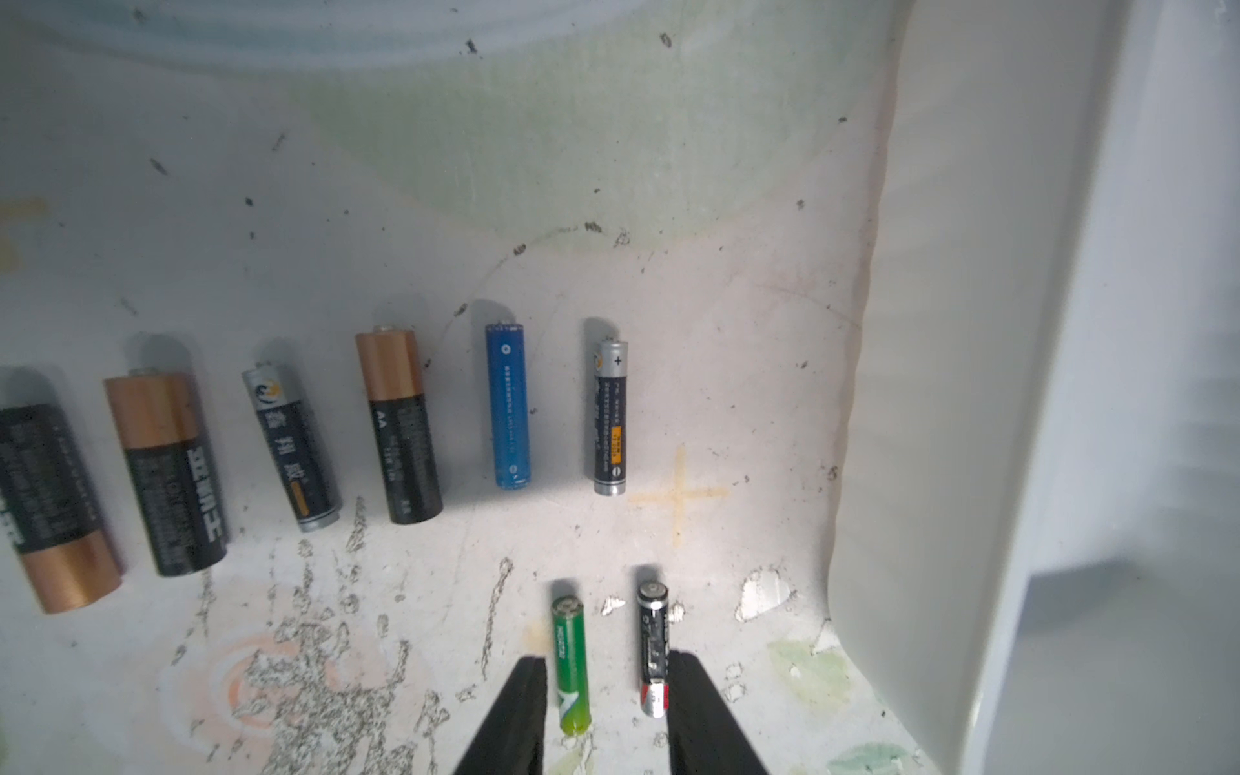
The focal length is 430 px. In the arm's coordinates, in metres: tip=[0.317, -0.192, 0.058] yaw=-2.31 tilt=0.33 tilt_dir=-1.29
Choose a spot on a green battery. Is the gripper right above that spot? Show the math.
Green battery: at (566, 609)
Where the gripper would land: (585, 544)
Gap right in the image ≈ -0.006 m
Gap up in the image ≈ -0.017 m
Image right, in the arm's axes = (cos(yaw), sin(yaw)) = (cos(-2.31), sin(-2.31)) = (-0.674, -0.739)
Image up, in the arm's axes = (-sin(yaw), cos(yaw)) = (0.739, -0.674)
Move = gap right × image right + gap up × image up = -0.006 × (-0.674, -0.739) + (-0.017) × (0.739, -0.674) = (-0.009, 0.016) m
New position = tip + move = (0.317, -0.192) + (-0.009, 0.016) = (0.308, -0.176) m
Distance to move = √((-0.009)² + 0.016²) = 0.018 m
Lined up (within 0.02 m)? 0.018 < 0.02, so yes
